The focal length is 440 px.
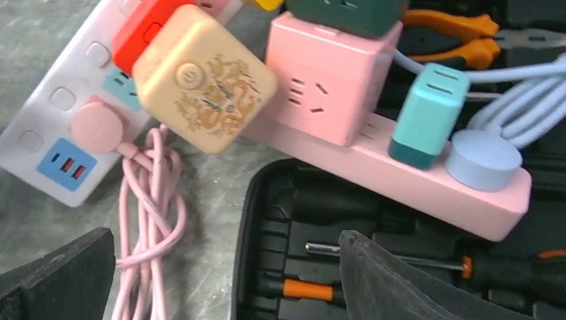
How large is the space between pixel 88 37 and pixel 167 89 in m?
0.128

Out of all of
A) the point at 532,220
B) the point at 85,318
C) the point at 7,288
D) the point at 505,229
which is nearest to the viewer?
the point at 7,288

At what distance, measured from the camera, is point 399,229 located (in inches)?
11.89

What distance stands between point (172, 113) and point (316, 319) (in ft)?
0.534

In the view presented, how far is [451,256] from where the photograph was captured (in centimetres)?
29.0

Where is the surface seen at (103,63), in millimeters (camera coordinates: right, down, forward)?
(-129, -69, 307)

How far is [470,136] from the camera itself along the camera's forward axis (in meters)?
0.258

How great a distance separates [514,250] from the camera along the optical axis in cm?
29.4

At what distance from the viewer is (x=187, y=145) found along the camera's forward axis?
0.367 meters

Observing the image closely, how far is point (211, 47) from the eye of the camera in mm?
213

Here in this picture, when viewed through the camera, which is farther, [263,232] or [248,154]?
[248,154]

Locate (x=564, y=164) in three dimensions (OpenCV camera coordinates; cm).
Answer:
(17.7, 0.3, 29.3)

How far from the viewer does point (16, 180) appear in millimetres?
377

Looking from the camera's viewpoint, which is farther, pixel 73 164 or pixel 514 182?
pixel 73 164

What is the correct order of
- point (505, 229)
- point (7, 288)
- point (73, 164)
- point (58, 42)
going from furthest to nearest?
point (58, 42), point (73, 164), point (505, 229), point (7, 288)

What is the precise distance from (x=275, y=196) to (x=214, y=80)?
0.443 feet

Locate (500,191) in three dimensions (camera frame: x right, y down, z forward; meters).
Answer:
(0.117, 0.017, 0.248)

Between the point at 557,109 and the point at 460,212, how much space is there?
89 millimetres

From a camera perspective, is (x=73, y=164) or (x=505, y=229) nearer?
(x=505, y=229)

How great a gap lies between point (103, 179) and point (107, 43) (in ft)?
0.395

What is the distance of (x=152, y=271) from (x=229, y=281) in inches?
2.32

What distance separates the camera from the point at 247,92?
0.753 feet

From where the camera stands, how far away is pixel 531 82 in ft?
0.969
